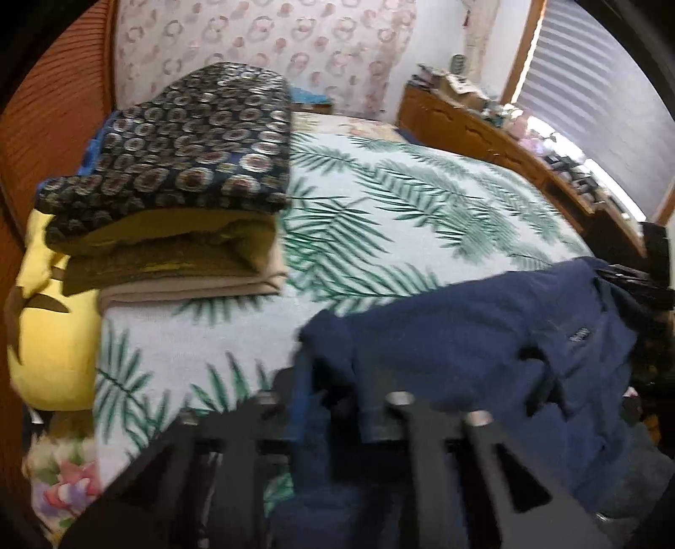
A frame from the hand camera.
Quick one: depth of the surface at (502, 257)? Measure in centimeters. 22.5
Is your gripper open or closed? Your gripper looks open, with a gap between its two dark fingers.
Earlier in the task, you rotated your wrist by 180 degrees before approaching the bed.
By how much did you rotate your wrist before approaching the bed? 180 degrees
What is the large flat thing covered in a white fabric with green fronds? A bed
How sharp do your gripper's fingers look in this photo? Blurry and out of focus
